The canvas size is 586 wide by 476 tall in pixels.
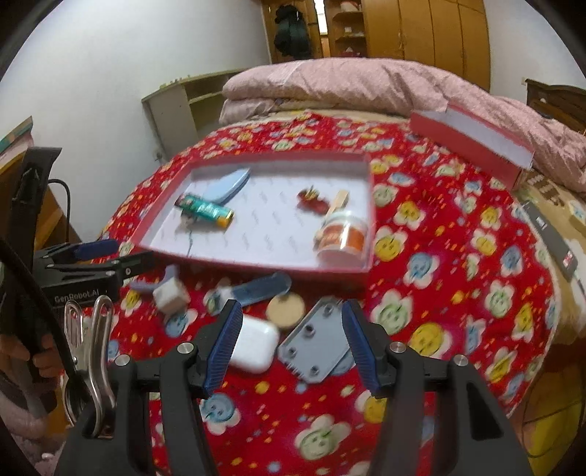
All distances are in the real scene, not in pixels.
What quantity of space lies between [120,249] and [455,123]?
0.754m

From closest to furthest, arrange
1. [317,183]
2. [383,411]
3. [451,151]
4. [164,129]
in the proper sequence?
[383,411], [317,183], [451,151], [164,129]

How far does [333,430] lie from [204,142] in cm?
64.0

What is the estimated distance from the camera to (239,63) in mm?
1913

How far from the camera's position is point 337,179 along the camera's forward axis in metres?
0.281

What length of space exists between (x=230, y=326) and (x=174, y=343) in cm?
13.8

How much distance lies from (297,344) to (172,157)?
1.705 meters

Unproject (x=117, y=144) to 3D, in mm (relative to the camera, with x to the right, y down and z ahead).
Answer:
(-1110, -643, 987)

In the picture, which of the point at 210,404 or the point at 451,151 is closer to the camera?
the point at 210,404

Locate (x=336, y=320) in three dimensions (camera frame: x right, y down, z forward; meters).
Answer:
(0.035, 0.060, 0.175)

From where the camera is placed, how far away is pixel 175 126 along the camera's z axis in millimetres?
1216

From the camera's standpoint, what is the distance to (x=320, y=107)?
0.698 metres

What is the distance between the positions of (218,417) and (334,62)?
1044 mm

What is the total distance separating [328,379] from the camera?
15.0cm

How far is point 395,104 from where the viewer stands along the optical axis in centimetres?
58.8

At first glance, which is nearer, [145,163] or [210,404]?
[210,404]

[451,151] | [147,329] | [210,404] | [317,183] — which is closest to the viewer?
[210,404]

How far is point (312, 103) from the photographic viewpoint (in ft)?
2.284

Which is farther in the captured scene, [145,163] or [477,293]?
[145,163]

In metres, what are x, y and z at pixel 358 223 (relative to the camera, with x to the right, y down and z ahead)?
(0.055, -0.020, 0.185)

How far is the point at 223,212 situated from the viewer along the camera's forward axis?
0.255 m

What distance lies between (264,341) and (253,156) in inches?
9.79

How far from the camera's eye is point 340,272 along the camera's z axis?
17.0 centimetres
